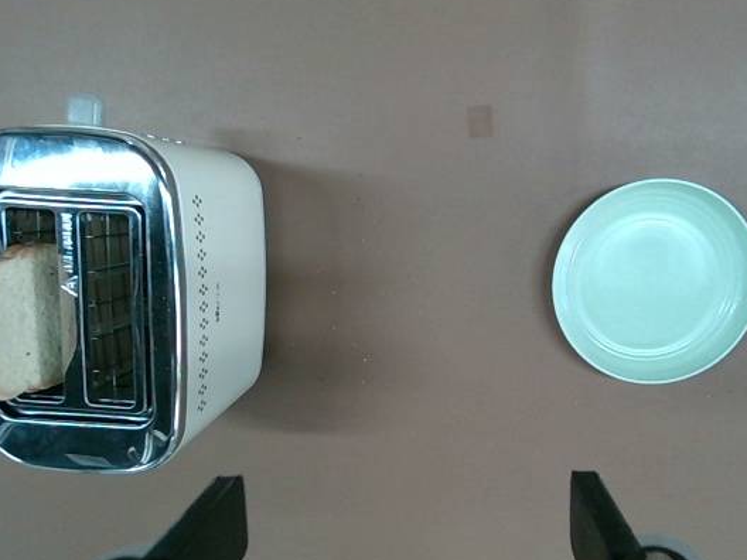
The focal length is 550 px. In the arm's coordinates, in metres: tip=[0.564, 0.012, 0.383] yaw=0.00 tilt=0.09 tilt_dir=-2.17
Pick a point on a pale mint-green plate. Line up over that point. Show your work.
Pale mint-green plate: pixel (657, 283)
Going straight down, the gripper lands at: (454, 279)
Offset right in the image ≈ 0.198 m
Offset up in the image ≈ -0.006 m
Image right, in the arm's axes = (cos(yaw), sin(yaw)) = (cos(0.00), sin(0.00)) = (1.000, 0.000)
Image up, in the arm's axes = (-sin(yaw), cos(yaw)) = (0.000, 1.000)
Move = offset right × image right + offset up × image up = 0.198 × (1.000, 0.000) + (-0.006) × (0.000, 1.000) = (0.198, -0.006) m
New position = tip + move = (0.564, 0.012) + (0.198, -0.006) = (0.762, 0.006) m
Distance to move = √(0.198² + (-0.006)²) = 0.198 m
Lined up to begin with (within 0.02 m)? 0.198 ≥ 0.02, so no
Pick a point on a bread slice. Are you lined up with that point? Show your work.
Bread slice: pixel (31, 333)
Going straight down, the gripper lands at: (454, 279)
Offset right in the image ≈ -0.287 m
Offset up in the image ≈ -0.004 m
Image right, in the arm's axes = (cos(yaw), sin(yaw)) = (cos(0.00), sin(0.00)) = (1.000, 0.000)
Image up, in the arm's axes = (-sin(yaw), cos(yaw)) = (0.000, 1.000)
Move = offset right × image right + offset up × image up = -0.287 × (1.000, 0.000) + (-0.004) × (0.000, 1.000) = (-0.287, -0.004) m
New position = tip + move = (0.564, 0.012) + (-0.287, -0.004) = (0.277, 0.008) m
Distance to move = √((-0.287)² + (-0.004)²) = 0.287 m
Lined up (within 0.02 m)? 0.287 ≥ 0.02, so no
